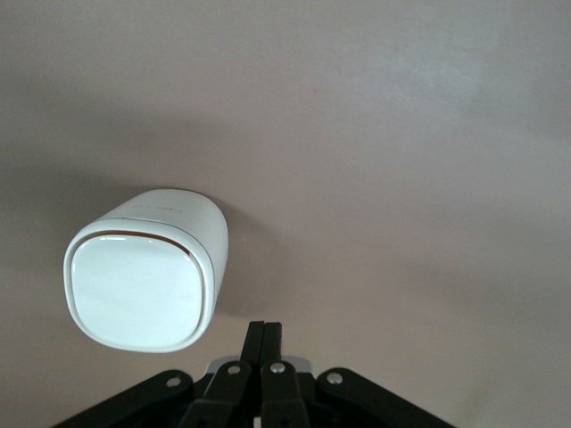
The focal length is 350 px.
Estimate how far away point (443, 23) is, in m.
0.346
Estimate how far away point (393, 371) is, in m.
0.499
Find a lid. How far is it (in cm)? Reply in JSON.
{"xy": [136, 294], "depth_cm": 29.2}
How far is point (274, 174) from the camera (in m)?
0.396
